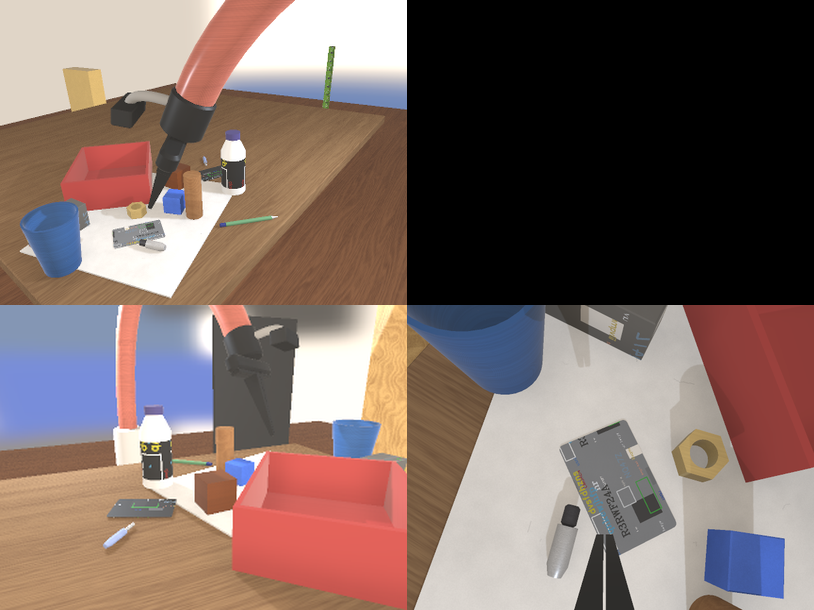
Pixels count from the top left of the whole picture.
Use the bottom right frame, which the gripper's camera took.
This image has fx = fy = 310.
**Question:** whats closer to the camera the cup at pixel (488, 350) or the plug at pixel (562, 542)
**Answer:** The cup.

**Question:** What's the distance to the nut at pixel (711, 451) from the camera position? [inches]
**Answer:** ~8.8 in.

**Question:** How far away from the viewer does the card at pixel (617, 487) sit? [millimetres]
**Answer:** ~217 mm.

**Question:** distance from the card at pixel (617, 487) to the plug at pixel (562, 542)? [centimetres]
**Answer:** ~5.4 cm.

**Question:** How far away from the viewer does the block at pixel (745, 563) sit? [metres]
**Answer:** ~0.182 m.

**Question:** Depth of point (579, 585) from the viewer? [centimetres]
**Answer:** ~20.2 cm.

